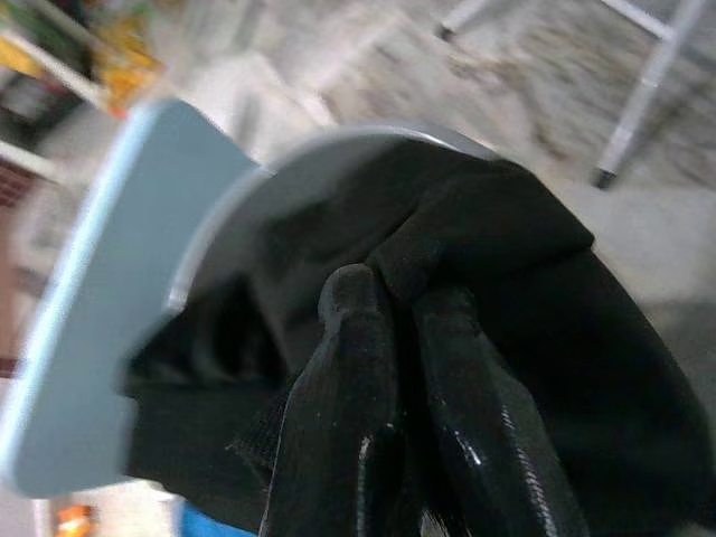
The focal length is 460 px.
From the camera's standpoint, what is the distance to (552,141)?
915mm

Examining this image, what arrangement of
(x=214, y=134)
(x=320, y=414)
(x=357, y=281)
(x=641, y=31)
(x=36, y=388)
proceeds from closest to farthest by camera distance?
1. (x=320, y=414)
2. (x=357, y=281)
3. (x=36, y=388)
4. (x=214, y=134)
5. (x=641, y=31)

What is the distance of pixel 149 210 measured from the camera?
43.3 centimetres

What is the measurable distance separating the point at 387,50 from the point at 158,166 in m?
0.918

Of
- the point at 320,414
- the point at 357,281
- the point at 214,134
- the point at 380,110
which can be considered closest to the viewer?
the point at 320,414

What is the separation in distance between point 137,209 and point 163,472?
0.860ft

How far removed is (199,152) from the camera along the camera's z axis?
47.3 centimetres

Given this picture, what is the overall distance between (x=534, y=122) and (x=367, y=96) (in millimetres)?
431

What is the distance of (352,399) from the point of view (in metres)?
0.061

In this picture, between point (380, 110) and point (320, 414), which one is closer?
point (320, 414)

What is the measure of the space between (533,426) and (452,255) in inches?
1.82

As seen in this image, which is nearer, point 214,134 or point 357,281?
point 357,281

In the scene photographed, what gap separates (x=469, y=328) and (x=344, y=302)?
22 millimetres

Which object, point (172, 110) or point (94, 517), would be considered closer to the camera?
point (172, 110)

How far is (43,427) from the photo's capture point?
38.0cm

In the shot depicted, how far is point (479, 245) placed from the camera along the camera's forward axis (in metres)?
0.103

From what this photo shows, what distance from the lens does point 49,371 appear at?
1.242ft

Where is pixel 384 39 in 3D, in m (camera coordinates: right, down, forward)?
(0.060, -0.615, 1.195)

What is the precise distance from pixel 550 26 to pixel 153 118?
0.920 metres

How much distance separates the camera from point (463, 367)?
0.067 meters

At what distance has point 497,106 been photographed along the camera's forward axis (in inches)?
38.91

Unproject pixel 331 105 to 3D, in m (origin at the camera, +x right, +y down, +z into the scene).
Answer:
(-0.080, -0.442, 1.206)

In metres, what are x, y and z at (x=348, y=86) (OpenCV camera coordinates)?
(-0.035, -0.491, 1.200)
